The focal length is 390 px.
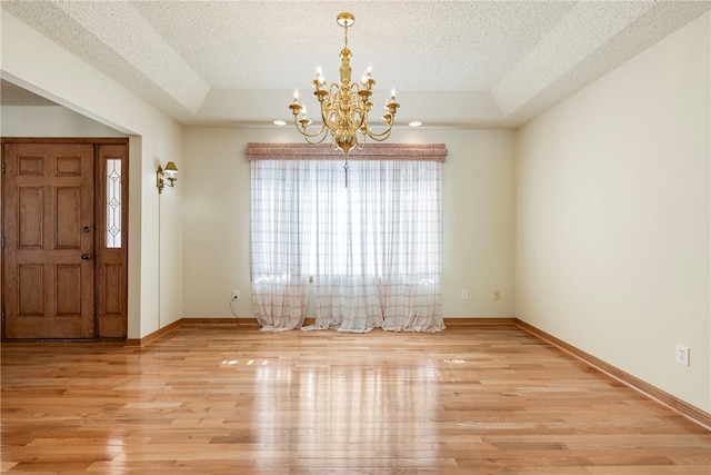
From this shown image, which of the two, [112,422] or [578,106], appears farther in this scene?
[578,106]

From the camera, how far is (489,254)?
5.37 metres

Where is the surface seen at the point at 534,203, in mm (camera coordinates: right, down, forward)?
(2239, -430, 4906)

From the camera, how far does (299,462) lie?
2.14 m

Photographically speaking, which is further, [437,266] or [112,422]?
[437,266]

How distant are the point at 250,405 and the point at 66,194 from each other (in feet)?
11.5

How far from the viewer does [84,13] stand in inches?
110

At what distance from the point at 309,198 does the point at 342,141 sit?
7.27 feet

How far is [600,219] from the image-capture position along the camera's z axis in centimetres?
365

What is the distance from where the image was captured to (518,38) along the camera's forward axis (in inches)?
138

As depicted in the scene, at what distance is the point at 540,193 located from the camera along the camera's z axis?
4770mm

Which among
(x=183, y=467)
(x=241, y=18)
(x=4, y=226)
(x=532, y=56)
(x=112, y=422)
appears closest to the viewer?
(x=183, y=467)

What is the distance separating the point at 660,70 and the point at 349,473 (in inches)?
138

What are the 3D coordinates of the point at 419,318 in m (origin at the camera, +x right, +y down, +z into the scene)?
(0.85, 1.08, 5.23)

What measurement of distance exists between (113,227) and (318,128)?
273cm

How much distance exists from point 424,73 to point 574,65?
1.46 m

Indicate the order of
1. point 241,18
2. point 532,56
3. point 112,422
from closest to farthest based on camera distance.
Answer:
point 112,422 → point 241,18 → point 532,56

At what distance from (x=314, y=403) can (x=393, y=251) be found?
270 cm

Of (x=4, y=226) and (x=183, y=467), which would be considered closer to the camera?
(x=183, y=467)

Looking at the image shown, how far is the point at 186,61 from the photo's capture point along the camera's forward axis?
399cm

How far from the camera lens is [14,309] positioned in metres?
4.51

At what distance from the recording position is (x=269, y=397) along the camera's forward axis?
2.99 metres

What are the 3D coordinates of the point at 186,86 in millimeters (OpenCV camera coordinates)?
(-1855, -1654, 4305)
